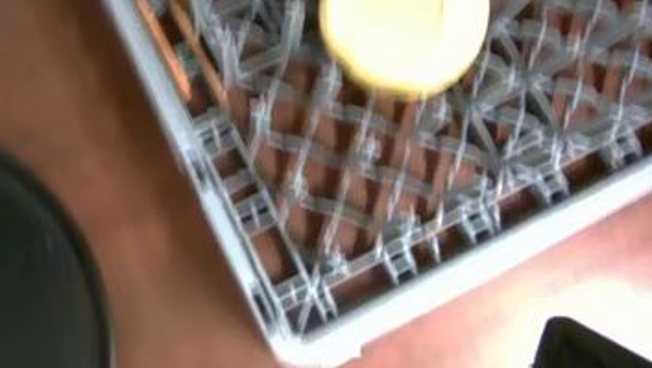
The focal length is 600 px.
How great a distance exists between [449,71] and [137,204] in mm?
254

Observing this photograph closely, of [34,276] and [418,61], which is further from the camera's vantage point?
[34,276]

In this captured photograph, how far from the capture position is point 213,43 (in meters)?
0.465

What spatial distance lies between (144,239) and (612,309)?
1.184 ft

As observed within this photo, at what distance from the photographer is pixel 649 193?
1.677 ft

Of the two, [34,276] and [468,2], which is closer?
[468,2]

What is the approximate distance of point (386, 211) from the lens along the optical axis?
476 millimetres

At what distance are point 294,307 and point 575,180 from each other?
24.1cm

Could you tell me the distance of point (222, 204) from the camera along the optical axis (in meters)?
0.372

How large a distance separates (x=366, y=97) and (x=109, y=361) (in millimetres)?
282

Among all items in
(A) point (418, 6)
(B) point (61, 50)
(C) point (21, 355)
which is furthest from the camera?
(B) point (61, 50)

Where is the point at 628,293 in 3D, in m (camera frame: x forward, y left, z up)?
(0.500, -0.228, -0.081)

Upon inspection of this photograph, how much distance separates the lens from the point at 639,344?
19.54 inches

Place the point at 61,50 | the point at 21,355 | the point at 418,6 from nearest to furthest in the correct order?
the point at 418,6, the point at 21,355, the point at 61,50

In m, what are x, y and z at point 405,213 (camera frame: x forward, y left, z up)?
(0.480, -0.059, -0.022)

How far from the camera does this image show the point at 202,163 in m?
0.373

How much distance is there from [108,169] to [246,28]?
157 mm

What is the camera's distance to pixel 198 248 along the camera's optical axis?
18.22 inches

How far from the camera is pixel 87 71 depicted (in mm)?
468

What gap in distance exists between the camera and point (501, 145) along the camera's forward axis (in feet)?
1.614

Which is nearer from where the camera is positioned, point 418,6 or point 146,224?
point 418,6

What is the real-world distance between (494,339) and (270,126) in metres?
0.233

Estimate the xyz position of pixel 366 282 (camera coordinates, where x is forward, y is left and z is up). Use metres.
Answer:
(0.471, -0.028, -0.073)
